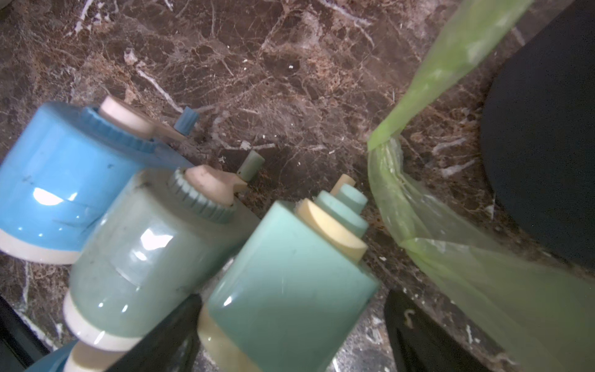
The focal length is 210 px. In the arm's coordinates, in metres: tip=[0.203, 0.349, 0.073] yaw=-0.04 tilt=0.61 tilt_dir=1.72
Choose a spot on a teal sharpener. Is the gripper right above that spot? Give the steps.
Teal sharpener: pixel (289, 257)
Where the gripper would land: (297, 303)
Offset right in the image ~ -0.001 m
Offset up in the image ~ 0.023 m
Image right, in the arm's axes = (cos(yaw), sin(yaw)) = (cos(-0.04), sin(-0.04)) = (0.999, -0.040)
Image up, in the arm's axes = (-sin(yaw), cos(yaw)) = (0.040, 0.999)
Move = offset right * image right + offset up * image up = -0.001 * (0.999, -0.040) + 0.023 * (0.040, 0.999) = (0.000, 0.023) m
New position = tip + move = (0.203, 0.349) + (0.000, 0.023) = (0.203, 0.372) m
Length of the move = sqrt(0.000**2 + 0.023**2) = 0.023 m
Lined up (within 0.02 m)? 0.023 >= 0.02, so no
